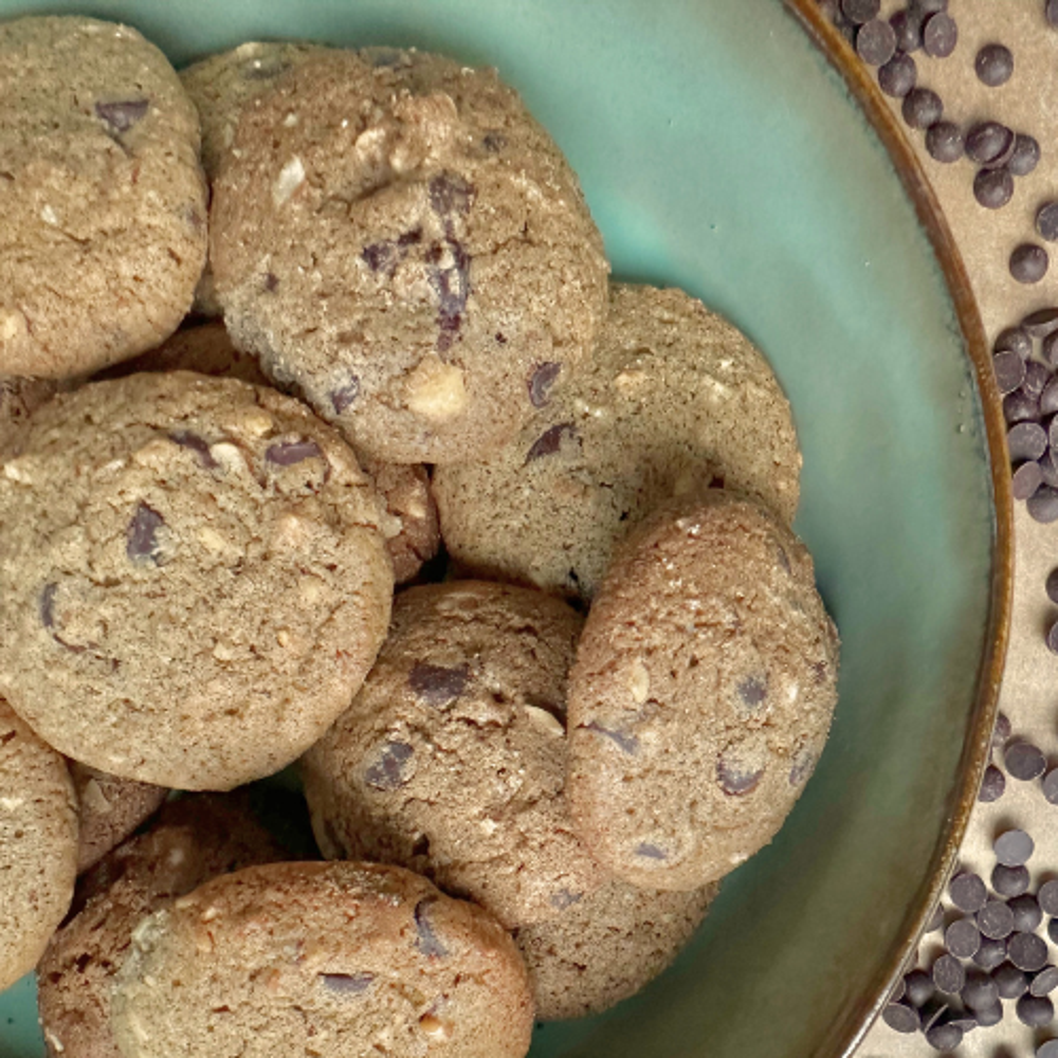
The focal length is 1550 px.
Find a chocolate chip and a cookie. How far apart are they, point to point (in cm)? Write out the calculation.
Chocolate chip: pixel (144, 534), depth ~ 23.8 cm
Cookie: pixel (405, 252), depth ~ 24.2 cm
Difference across the image ~ 5.9 cm
Depth difference = 24.2 - 23.8 = 0.4 cm
Distance = sqrt(difference across the image**2 + depth difference**2) = sqrt(5.9**2 + 0.4**2) = 5.9 cm
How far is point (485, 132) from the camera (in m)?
0.248
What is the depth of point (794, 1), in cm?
24.6
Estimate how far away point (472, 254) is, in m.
0.244
